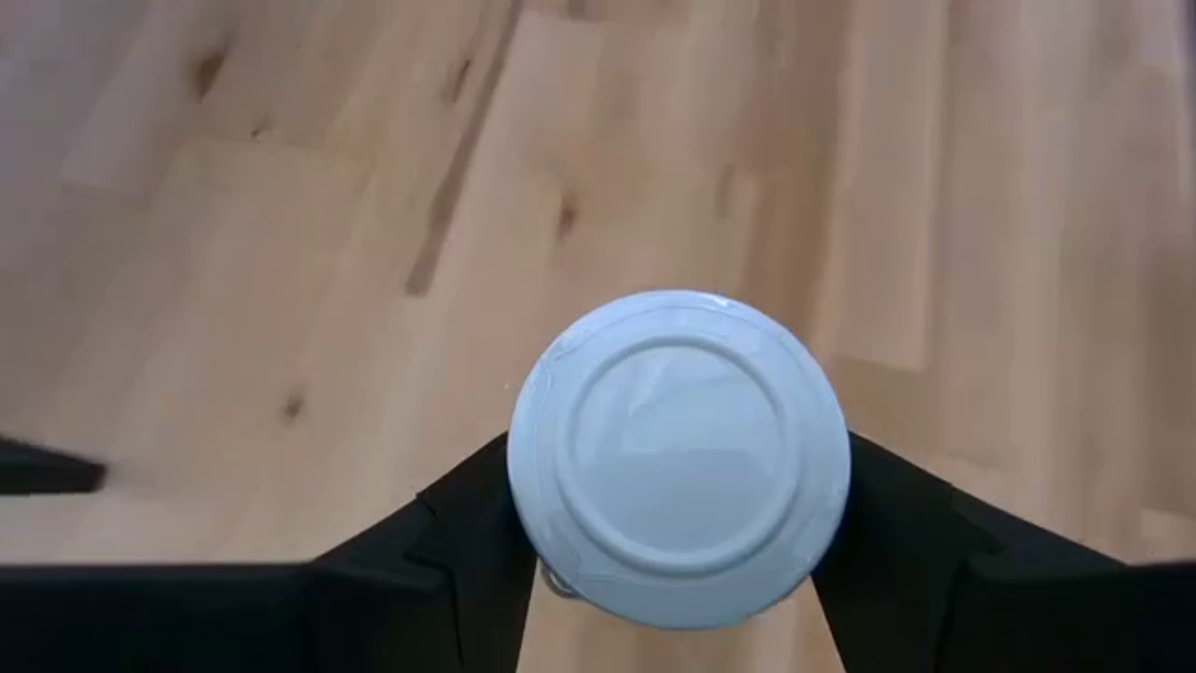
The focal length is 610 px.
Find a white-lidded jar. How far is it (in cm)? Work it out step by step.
Location: (681, 458)
Endpoints: (512, 417), (846, 501)
Size in the image = √((846 - 512)² + (501 - 417)²) = 344 px
Real size ≈ 4.4 cm
Distance from the camera = focal length × real size / size in the image = 610 × 4.4 / 344 = 7.8 cm
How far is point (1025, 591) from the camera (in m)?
0.049
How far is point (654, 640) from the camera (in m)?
0.232
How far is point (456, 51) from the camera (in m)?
0.302
